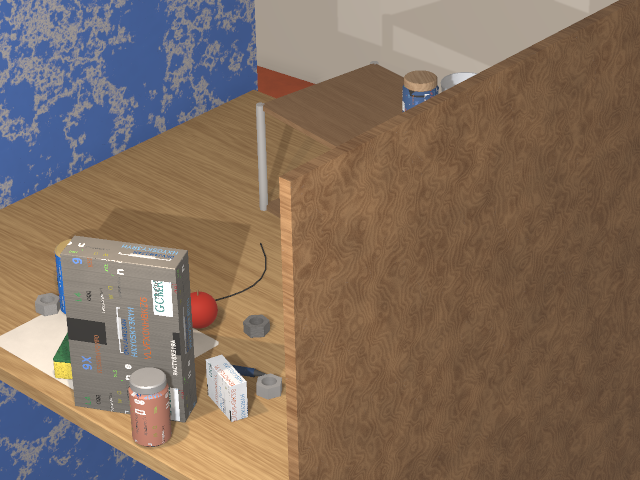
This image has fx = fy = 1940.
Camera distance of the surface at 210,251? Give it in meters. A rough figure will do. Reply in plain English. About 3.5 meters.
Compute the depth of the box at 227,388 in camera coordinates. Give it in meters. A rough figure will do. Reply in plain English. Estimated at 3.0 meters.
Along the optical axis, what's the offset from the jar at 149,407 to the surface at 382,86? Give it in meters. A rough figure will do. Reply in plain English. 0.6 meters, approximately.
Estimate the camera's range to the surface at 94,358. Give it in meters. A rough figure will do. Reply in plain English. Around 3.0 meters.
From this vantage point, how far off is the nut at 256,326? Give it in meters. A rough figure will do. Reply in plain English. I'd say 3.2 meters.
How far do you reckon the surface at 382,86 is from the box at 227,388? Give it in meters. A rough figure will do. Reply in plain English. About 0.8 meters, straight-line.
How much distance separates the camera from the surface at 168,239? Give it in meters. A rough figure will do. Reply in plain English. Approximately 3.5 meters.
